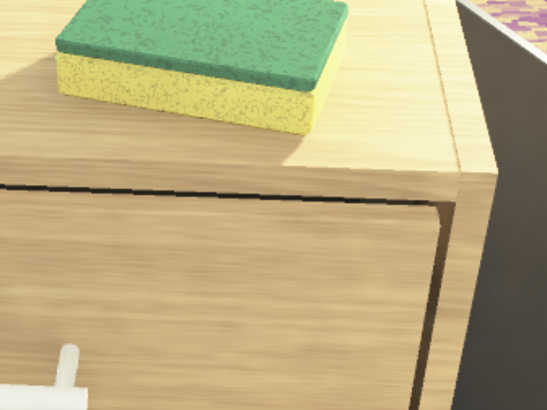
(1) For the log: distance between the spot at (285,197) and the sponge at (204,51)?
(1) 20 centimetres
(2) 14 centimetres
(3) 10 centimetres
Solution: 1
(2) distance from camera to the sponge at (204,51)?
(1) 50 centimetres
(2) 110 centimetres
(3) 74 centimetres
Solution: 1
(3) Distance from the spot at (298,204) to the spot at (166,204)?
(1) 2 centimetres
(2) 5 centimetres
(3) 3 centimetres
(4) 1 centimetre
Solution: 2
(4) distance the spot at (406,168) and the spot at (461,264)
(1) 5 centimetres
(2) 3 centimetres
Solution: 1
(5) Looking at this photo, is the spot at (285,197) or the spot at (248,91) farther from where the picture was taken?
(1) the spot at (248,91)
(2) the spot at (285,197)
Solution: 2
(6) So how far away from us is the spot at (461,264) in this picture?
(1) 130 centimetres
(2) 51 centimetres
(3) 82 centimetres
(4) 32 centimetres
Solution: 2
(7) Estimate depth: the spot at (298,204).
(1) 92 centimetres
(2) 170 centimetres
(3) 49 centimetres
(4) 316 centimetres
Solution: 3
